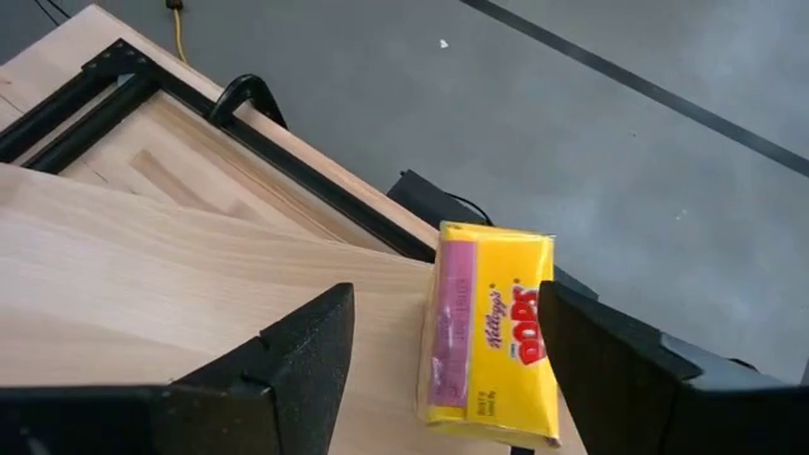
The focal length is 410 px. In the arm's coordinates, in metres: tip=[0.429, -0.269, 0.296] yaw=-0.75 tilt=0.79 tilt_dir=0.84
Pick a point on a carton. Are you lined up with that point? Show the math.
Carton: at (491, 331)
Going straight down, the gripper lands at: (446, 320)
Offset right in the image ≈ 0.014 m
Offset up in the image ≈ -0.003 m
Image right, in the arm's axes = (cos(yaw), sin(yaw)) = (cos(-0.75), sin(-0.75)) = (0.732, -0.682)
Image up, in the arm's axes = (-sin(yaw), cos(yaw)) = (0.682, 0.732)
Move = offset right · image right + offset up · image up = 0.014 · (0.732, -0.682) + (-0.003) · (0.682, 0.732) = (0.008, -0.012) m
Goal = tip + move = (0.429, -0.269) + (0.008, -0.012) = (0.437, -0.281) m
Length of the move = √(0.008² + (-0.012)²) = 0.014 m
Lined up (within 0.02 m)? 0.014 < 0.02, so yes
